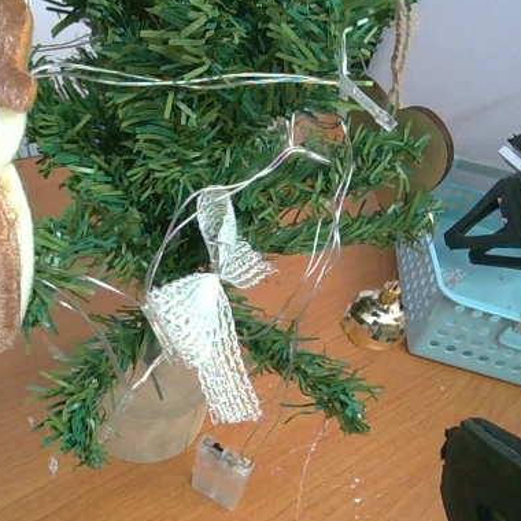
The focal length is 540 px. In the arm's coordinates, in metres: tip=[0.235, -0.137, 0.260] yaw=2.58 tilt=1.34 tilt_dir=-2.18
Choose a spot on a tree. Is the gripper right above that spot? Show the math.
Tree: pixel (177, 3)
Going straight down, the gripper lands: below the picture
Error right in the picture: about -0.013 m
Error up in the picture: about 0.117 m
Picture right, in the arm's axes = (cos(yaw), sin(yaw)) = (cos(2.58), sin(2.58)) = (-0.846, 0.533)
Picture up, in the arm's axes = (-sin(yaw), cos(yaw)) = (-0.533, -0.846)
Move = error right * picture right + error up * picture up = -0.013 * (-0.846, 0.533) + 0.117 * (-0.533, -0.846) = (-0.051, -0.106) m
Target = tip + move = (0.235, -0.137) + (-0.051, -0.106) = (0.184, -0.243) m
Distance to move = sqrt((-0.051)^2 + (-0.106)^2) = 0.118 m
Lined up (within 0.02 m)? 0.118 >= 0.02, so no
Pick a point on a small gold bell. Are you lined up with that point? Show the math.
Small gold bell: pixel (374, 321)
Going straight down, the gripper lands: below the picture
Error right in the picture: about 0.129 m
Error up in the picture: about 0.171 m
Picture right, in the arm's axes = (cos(yaw), sin(yaw)) = (cos(2.58), sin(2.58)) = (-0.846, 0.533)
Picture up, in the arm's axes = (-sin(yaw), cos(yaw)) = (-0.533, -0.846)
Move = error right * picture right + error up * picture up = 0.129 * (-0.846, 0.533) + 0.171 * (-0.533, -0.846) = (-0.200, -0.076) m
Target = tip + move = (0.235, -0.137) + (-0.200, -0.076) = (0.035, -0.213) m
Distance to move = sqrt((-0.200)^2 + (-0.076)^2) = 0.214 m
Lined up (within 0.02 m)? 0.214 >= 0.02, so no
